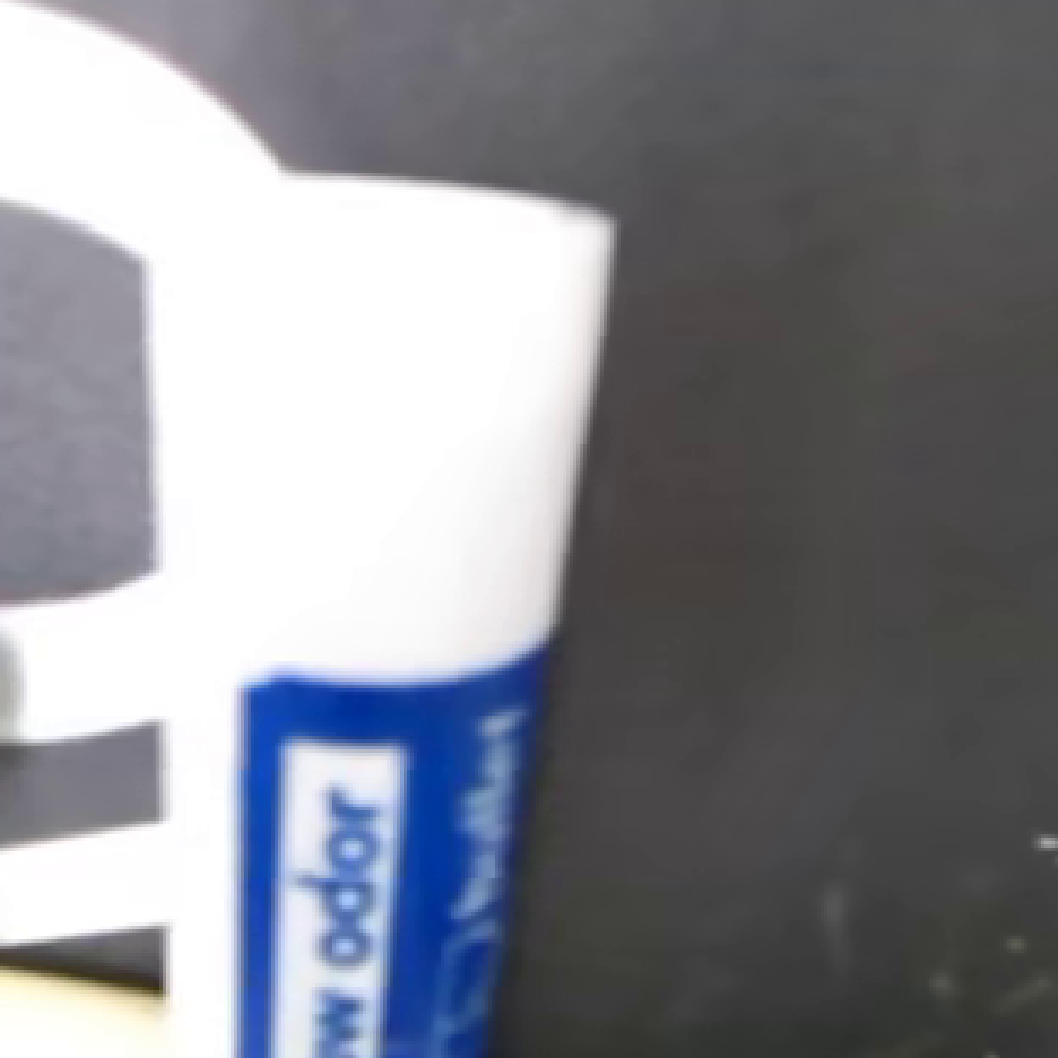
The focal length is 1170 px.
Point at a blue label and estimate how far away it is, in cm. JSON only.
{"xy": [384, 791], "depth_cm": 5.0}
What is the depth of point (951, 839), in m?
0.076
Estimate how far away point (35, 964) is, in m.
0.074
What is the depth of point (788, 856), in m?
0.075
